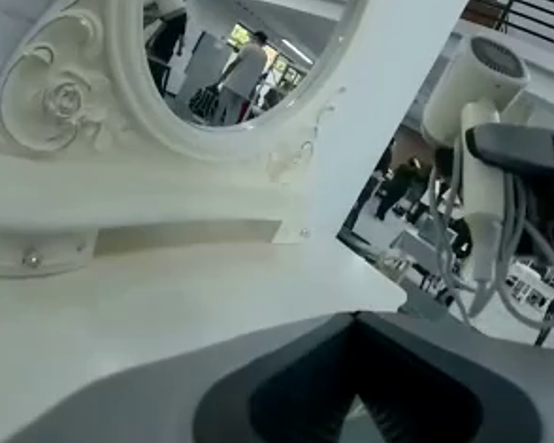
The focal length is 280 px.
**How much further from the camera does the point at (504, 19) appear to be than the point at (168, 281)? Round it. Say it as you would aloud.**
One hundred fifty-seven centimetres

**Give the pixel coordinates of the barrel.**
Not in the image

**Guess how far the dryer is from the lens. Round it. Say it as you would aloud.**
Eighteen centimetres

